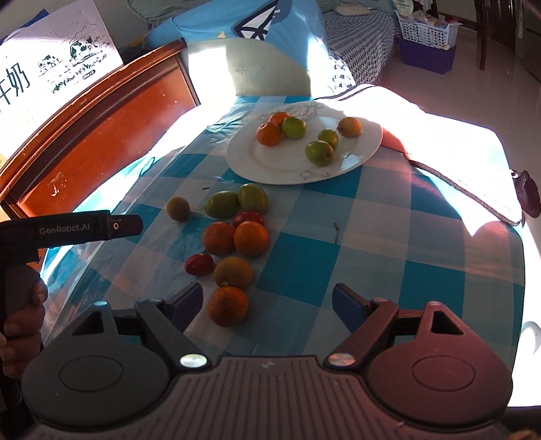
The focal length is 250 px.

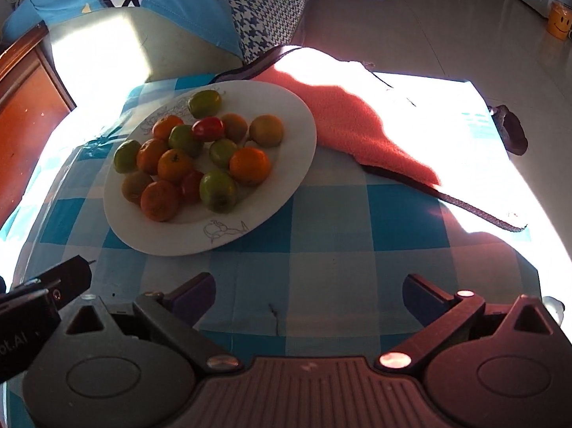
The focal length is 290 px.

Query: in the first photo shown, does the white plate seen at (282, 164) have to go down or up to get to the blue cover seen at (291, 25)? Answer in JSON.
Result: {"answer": "up"}
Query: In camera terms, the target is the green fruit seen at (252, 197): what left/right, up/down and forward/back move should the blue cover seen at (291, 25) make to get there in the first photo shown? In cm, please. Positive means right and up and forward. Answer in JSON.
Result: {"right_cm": -5.5, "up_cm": -30.9, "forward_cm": -7.8}
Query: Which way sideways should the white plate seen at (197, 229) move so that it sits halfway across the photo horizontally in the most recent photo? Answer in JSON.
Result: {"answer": "right"}
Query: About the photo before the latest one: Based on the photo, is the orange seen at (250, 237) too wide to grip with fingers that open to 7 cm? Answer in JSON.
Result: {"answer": false}
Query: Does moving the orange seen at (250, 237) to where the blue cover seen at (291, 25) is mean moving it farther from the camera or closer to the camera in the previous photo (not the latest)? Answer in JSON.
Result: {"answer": "farther"}
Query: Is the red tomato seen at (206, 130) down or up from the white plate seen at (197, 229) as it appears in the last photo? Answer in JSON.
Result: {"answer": "up"}
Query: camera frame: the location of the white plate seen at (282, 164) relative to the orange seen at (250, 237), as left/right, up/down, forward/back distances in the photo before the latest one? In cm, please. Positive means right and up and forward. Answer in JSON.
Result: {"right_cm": 3.2, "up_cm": 8.2, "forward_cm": 8.2}
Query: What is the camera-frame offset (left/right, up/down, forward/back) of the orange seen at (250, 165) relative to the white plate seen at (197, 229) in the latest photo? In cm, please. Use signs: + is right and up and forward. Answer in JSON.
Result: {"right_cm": 3.7, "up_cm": 4.5, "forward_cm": 0.6}
